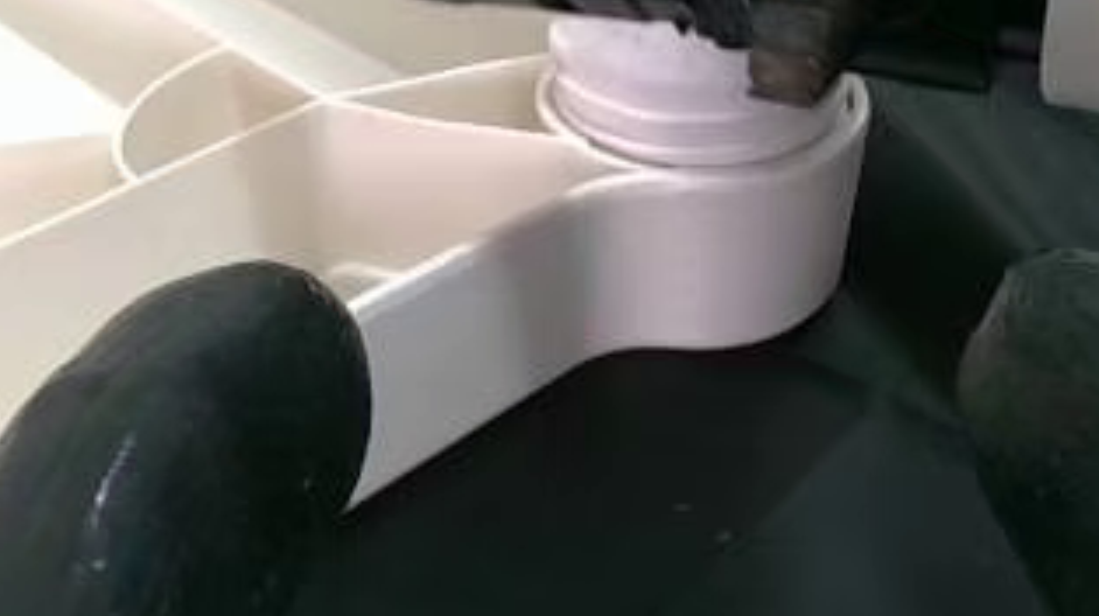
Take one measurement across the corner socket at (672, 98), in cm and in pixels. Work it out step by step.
Real size ≈ 4.1 cm
Endpoints: (547, 63), (817, 140)
Apparent size = √((817 − 547)² + (140 − 63)²) = 281 px
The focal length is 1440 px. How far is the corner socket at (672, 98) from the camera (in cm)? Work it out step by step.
Depth = focal length × real size / apparent size = 1440 × 4.1 / 281 = 21.0 cm
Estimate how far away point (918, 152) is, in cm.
27.0
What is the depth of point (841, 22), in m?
0.158
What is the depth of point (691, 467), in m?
0.204
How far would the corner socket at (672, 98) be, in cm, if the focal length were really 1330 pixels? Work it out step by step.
Depth = focal length × real size / apparent size = 1330 × 4.1 / 281 = 19.4 cm
